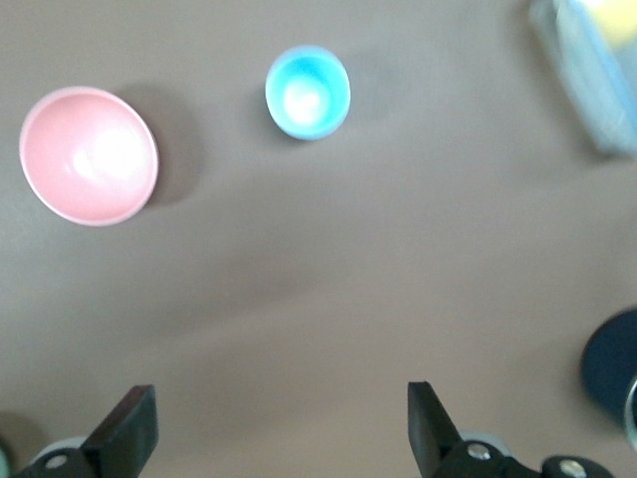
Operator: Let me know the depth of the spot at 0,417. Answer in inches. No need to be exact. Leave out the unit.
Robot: 21
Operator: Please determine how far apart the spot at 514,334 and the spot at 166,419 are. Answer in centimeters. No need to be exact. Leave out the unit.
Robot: 46
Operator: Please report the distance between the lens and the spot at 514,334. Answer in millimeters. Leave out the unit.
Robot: 541
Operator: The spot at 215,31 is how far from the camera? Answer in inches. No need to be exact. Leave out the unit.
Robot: 18
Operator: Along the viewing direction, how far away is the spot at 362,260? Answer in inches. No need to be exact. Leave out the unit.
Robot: 20
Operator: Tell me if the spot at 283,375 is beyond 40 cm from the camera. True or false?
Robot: True
